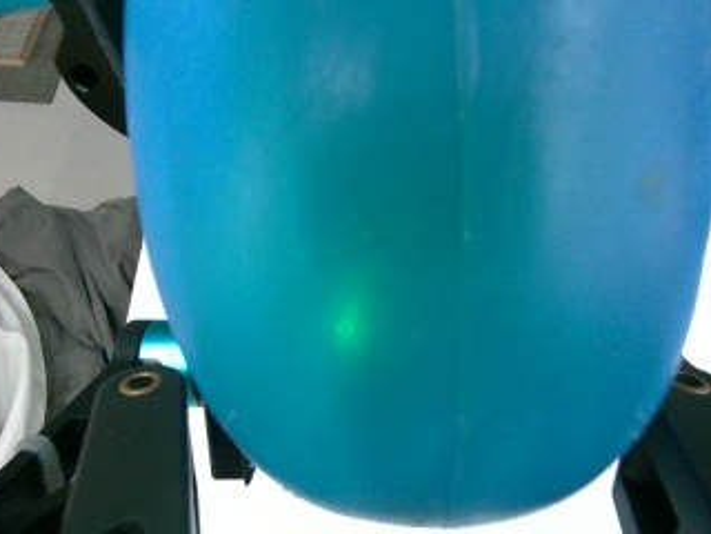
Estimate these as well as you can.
distance from camera to the bottle at pixel (427, 254) ... 5.0 centimeters
the spot at pixel (352, 374) distance from lens ... 5.5 centimeters
farther from viewpoint the spot at pixel (61, 463) vs the spot at pixel (43, 76) ... The spot at pixel (43, 76)
